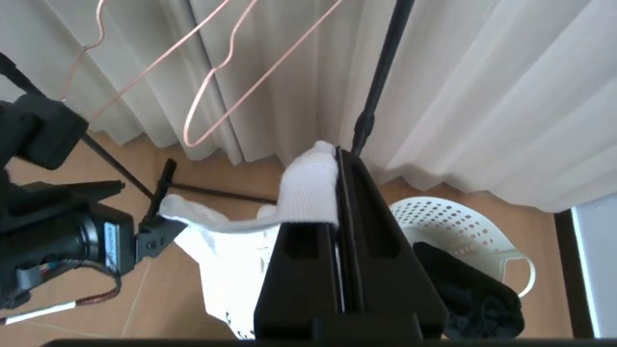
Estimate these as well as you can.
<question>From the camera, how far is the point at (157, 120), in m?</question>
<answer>1.229 metres</answer>
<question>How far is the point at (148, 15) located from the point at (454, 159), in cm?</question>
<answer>102.3 centimetres</answer>
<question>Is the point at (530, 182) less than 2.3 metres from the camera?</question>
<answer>yes</answer>
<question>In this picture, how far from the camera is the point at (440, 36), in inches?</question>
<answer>26.5 inches</answer>
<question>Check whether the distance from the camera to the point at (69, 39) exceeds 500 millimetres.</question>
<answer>yes</answer>
